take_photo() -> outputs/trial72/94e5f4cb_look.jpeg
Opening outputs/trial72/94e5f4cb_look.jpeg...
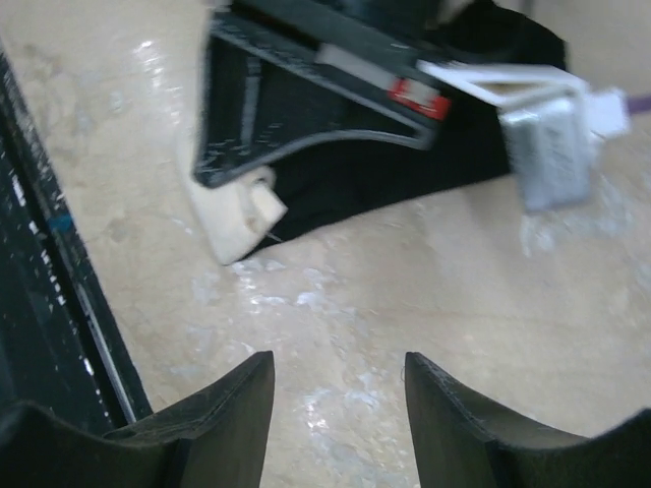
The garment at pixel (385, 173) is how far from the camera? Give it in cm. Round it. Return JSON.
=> {"answer_cm": 24}
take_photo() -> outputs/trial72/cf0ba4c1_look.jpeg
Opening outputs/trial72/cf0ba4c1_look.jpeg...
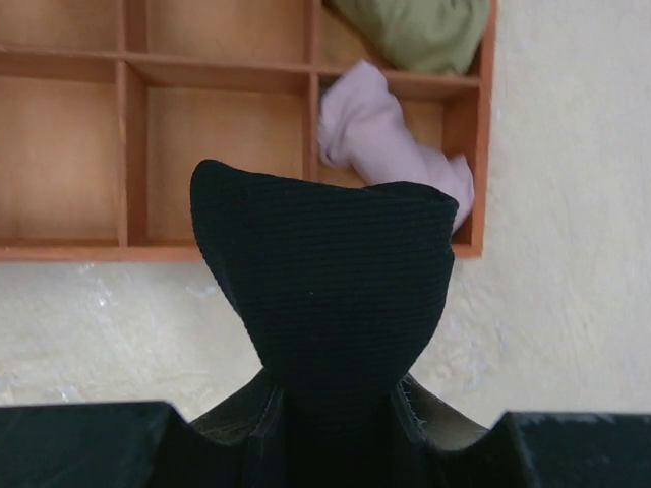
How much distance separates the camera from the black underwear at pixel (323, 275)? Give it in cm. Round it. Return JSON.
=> {"answer_cm": 10}
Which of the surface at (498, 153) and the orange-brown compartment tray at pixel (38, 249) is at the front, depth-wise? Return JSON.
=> {"answer": "orange-brown compartment tray at pixel (38, 249)"}
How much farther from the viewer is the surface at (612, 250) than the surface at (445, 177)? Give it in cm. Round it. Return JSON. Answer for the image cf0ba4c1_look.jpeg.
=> {"answer_cm": 7}
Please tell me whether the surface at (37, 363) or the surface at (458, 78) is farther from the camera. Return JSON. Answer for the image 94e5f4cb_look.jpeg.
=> {"answer": "surface at (37, 363)"}
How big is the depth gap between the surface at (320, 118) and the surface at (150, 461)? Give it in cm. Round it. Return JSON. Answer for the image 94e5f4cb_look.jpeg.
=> {"answer_cm": 14}
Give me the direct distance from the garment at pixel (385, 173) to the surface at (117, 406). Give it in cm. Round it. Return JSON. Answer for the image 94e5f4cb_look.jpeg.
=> {"answer_cm": 21}
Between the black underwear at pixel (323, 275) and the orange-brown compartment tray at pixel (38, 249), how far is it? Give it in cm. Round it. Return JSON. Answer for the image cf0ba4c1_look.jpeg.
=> {"answer_cm": 16}
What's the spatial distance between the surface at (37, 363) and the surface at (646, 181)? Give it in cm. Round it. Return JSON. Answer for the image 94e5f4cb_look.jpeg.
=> {"answer_cm": 36}
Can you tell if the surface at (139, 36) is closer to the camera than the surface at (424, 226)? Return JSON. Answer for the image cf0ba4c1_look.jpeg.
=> {"answer": false}
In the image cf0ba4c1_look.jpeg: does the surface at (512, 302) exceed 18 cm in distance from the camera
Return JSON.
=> {"answer": true}
